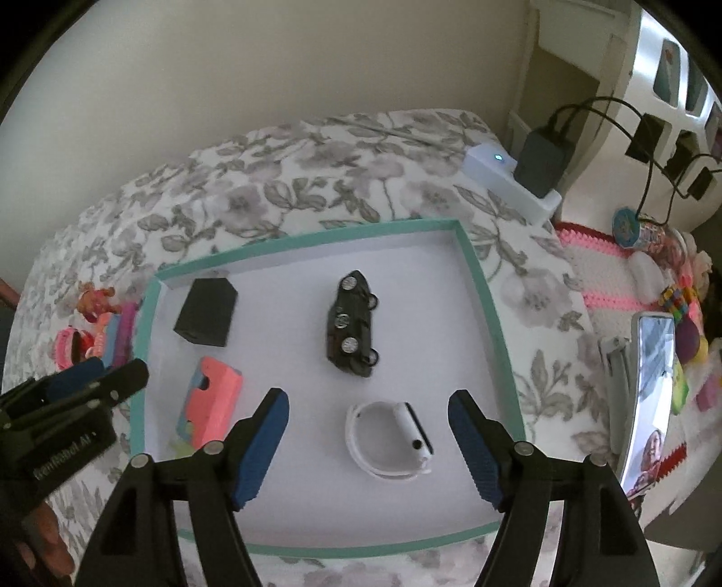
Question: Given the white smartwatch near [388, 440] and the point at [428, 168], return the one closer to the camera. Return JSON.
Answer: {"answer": "white smartwatch near [388, 440]"}

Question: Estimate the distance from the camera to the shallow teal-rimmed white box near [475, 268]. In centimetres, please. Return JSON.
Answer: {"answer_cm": 19.8}

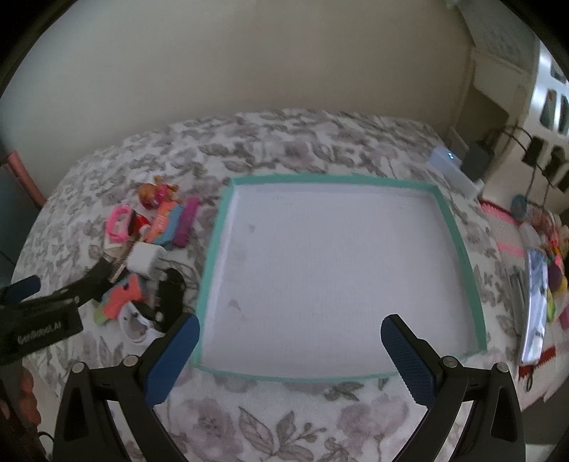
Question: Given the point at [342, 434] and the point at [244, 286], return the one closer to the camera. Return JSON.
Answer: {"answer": "point at [342, 434]"}

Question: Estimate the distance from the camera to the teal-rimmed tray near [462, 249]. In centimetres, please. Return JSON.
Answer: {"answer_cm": 20.2}

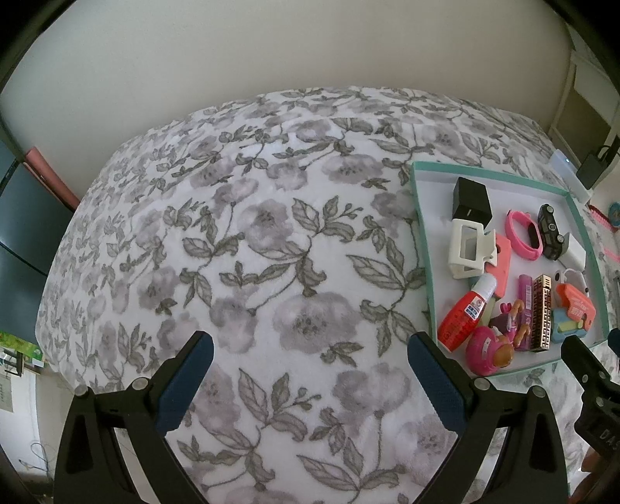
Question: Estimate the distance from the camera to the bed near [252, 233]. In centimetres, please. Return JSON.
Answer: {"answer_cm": 26.6}

